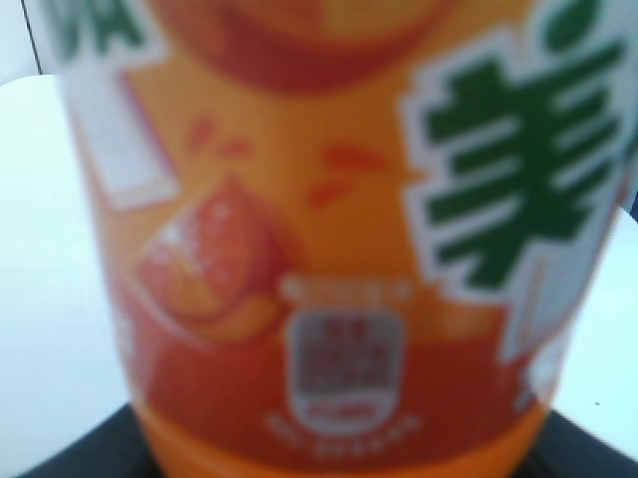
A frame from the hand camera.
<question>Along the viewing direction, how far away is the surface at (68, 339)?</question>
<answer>20.9 cm</answer>
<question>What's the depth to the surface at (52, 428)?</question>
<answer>17.6 cm</answer>
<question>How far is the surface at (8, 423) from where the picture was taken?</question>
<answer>17.6 cm</answer>
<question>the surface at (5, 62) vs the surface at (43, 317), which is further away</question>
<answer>the surface at (5, 62)</answer>
